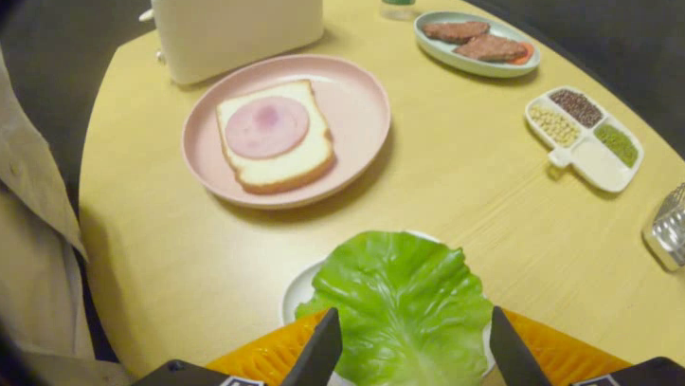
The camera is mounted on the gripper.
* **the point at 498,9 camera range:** 57.6cm
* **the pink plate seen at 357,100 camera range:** 31.9cm
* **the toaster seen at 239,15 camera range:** 30.2cm
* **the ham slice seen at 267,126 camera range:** 28.3cm
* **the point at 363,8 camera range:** 51.3cm
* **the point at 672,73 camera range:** 26.8cm
